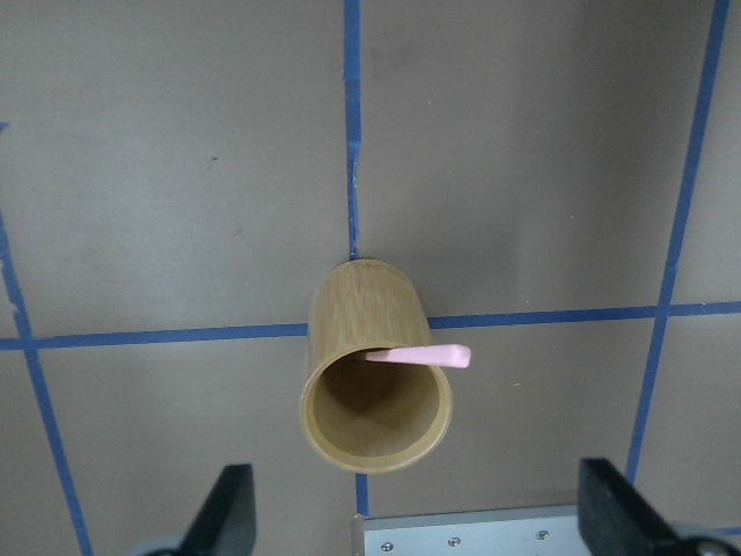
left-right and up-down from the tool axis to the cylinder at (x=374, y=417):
left: 1 cm, then down: 4 cm
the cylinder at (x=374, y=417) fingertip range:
17 cm
